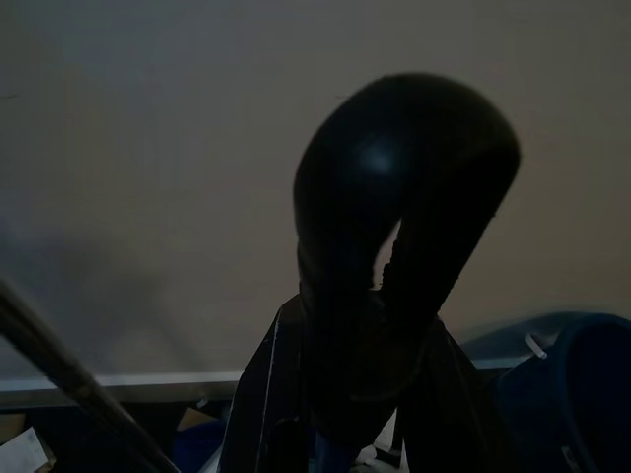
* **camera-to-point x=494, y=129 distance (m):** 0.046
* **viewer distance to point x=556, y=396 (m):** 0.427
* **distance point x=493, y=415 to point x=494, y=129 (m):** 0.048
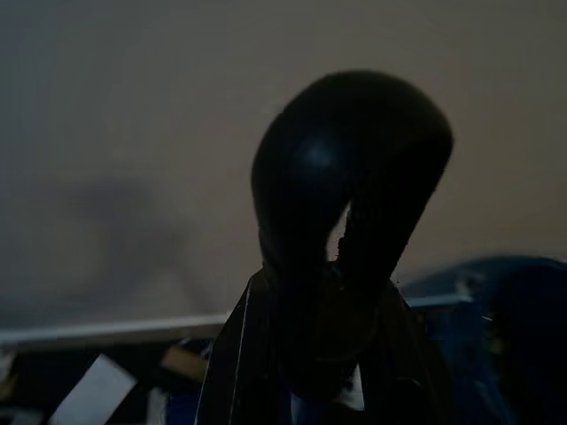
* **camera-to-point x=190, y=197 distance (m):** 0.358
* **viewer distance to point x=213, y=208 (m):** 0.374
* **distance point x=213, y=208 to point x=190, y=197 (m):** 0.028
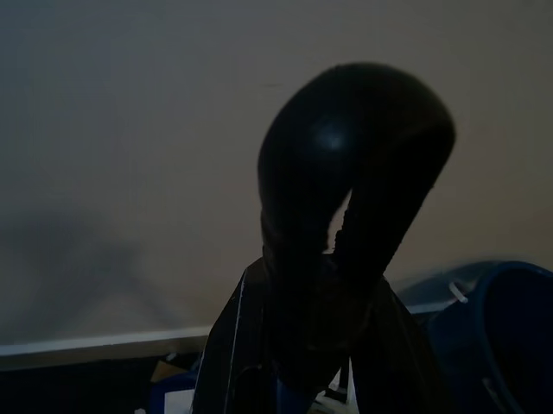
* **camera-to-point x=72, y=42 distance (m):** 0.202
* **viewer distance to point x=479, y=263 (m):** 0.528
* **distance point x=248, y=364 to point x=110, y=341 (m):** 0.649
